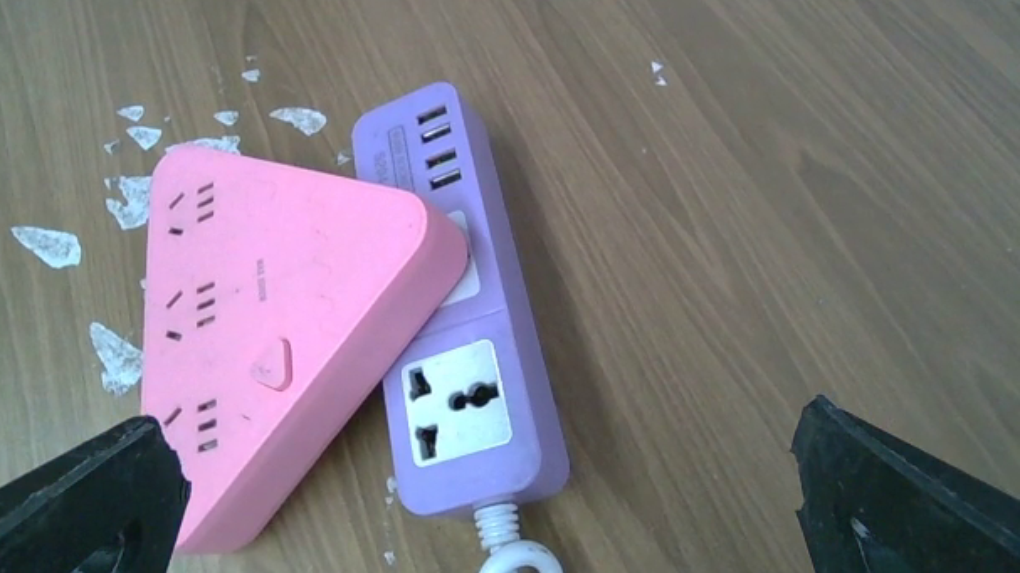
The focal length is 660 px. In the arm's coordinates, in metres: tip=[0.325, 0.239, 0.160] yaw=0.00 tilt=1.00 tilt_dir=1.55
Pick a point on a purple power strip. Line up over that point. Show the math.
Purple power strip: at (476, 437)
Going straight down, the gripper lands at: (481, 538)
Error right in the picture: about -0.002 m
Error up in the picture: about 0.026 m
Picture right, in the arm's axes = (cos(yaw), sin(yaw)) = (cos(0.00), sin(0.00)) = (1.000, 0.000)
Picture up, in the arm's axes = (-sin(yaw), cos(yaw)) = (0.000, 1.000)
Move = error right * picture right + error up * picture up = -0.002 * (1.000, 0.000) + 0.026 * (0.000, 1.000) = (-0.002, 0.026) m
Goal = tip + move = (0.325, 0.239) + (-0.002, 0.026) = (0.323, 0.265) m
Length of the move = sqrt((-0.002)^2 + 0.026^2) = 0.026 m
Lined up already (within 0.02 m)? 0.026 >= 0.02, so no
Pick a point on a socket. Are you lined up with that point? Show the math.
Socket: at (293, 278)
Going straight down, the gripper lands at: (481, 538)
Error right in the picture: about -0.061 m
Error up in the picture: about 0.074 m
Picture right, in the arm's axes = (cos(yaw), sin(yaw)) = (cos(0.00), sin(0.00)) = (1.000, 0.000)
Picture up, in the arm's axes = (-sin(yaw), cos(yaw)) = (0.000, 1.000)
Move = error right * picture right + error up * picture up = -0.061 * (1.000, 0.000) + 0.074 * (0.000, 1.000) = (-0.061, 0.074) m
Goal = tip + move = (0.325, 0.239) + (-0.061, 0.074) = (0.264, 0.313) m
Length of the move = sqrt((-0.061)^2 + 0.074^2) = 0.096 m
Lined up (within 0.02 m)? 0.096 >= 0.02, so no
